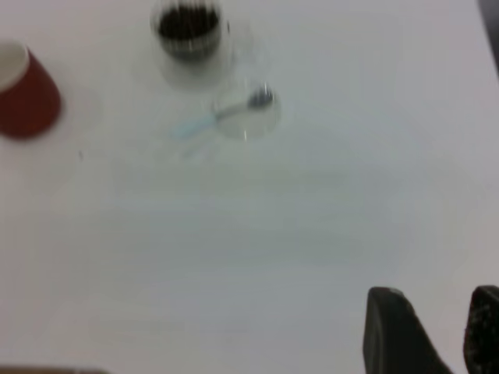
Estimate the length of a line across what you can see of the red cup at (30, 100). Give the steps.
Actual span ≈ 10.4 cm
Edge pixels: (30, 51), (30, 137)
Span in the image = 137 − 51 = 86 px
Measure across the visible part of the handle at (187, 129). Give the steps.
Actual span ≈ 5.9 cm
Edge pixels: (170, 135), (217, 120)
Span in the image = √((217 − 170)² + (135 − 120)²) = 49 px
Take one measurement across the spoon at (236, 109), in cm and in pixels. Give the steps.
Actual span ≈ 13.4 cm
Edge pixels: (175, 138), (273, 92)
Span in the image = √((273 − 175)² + (138 − 92)²) = 108 px
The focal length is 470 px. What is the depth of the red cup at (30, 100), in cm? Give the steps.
Distance from the camera = focal length × actual span / span in the image = 470 × 10.4 / 86 = 56.8 cm
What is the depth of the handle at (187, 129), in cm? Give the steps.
Distance from the camera = focal length × actual span / span in the image = 470 × 5.9 / 49 = 56.6 cm
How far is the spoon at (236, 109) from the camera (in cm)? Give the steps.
Distance from the camera = focal length × actual span / span in the image = 470 × 13.4 / 108 = 58.3 cm
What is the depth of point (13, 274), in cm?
49.8
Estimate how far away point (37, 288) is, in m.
0.489
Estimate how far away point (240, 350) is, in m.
0.449
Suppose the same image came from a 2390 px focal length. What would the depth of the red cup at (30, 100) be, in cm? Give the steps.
Distance from the camera = focal length × actual span / span in the image = 2390 × 10.4 / 86 = 289.0 cm
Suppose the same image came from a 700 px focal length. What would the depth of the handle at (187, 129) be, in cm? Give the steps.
Distance from the camera = focal length × actual span / span in the image = 700 × 5.9 / 49 = 84.3 cm
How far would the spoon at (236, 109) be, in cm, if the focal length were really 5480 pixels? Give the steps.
Distance from the camera = focal length × actual span / span in the image = 5480 × 13.4 / 108 = 679.9 cm
